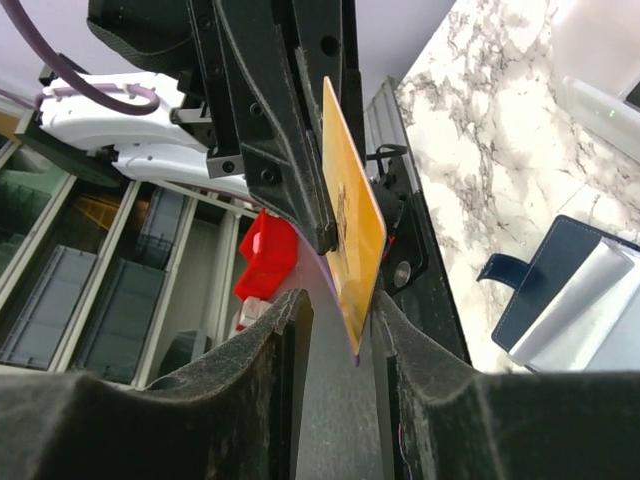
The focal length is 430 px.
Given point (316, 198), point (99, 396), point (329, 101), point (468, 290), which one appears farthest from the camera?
point (468, 290)

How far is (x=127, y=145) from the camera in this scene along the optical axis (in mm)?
474

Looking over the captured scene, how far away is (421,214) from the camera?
1.577 ft

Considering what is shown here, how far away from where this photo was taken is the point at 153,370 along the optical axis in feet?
7.04

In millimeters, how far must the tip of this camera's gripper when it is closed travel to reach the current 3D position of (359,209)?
45

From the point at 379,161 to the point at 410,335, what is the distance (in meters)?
0.52

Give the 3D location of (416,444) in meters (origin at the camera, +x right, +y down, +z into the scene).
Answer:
(0.012, 0.025, 0.052)

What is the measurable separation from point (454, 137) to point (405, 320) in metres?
0.41

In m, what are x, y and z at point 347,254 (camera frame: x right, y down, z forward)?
(0.009, 0.005, 0.135)

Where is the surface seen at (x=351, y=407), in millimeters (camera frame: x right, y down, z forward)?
(37, 193, 495)

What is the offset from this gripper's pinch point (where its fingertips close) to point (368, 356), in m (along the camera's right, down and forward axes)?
(0.050, 0.114, 0.346)

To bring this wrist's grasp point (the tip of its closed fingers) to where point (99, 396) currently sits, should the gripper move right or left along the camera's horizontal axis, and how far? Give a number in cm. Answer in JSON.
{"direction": "left", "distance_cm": 2.4}

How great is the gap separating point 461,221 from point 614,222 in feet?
0.52

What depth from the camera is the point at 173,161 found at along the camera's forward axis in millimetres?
472

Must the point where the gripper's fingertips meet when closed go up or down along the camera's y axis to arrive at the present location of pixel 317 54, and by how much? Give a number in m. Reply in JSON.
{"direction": "up", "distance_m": 0.091}

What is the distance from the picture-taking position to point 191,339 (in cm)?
226.0

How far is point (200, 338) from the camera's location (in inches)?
90.59

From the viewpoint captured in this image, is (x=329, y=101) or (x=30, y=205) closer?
(x=329, y=101)

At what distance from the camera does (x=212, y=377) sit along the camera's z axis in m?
0.07

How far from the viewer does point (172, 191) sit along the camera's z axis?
8.777 ft

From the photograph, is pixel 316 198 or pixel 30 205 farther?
pixel 30 205

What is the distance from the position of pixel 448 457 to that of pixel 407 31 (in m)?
0.70

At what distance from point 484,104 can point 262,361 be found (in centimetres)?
43.1

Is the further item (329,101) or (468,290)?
(468,290)

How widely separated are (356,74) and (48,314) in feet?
7.68

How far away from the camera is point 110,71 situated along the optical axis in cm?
66.3

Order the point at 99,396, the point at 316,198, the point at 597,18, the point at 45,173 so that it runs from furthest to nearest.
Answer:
the point at 45,173, the point at 597,18, the point at 316,198, the point at 99,396
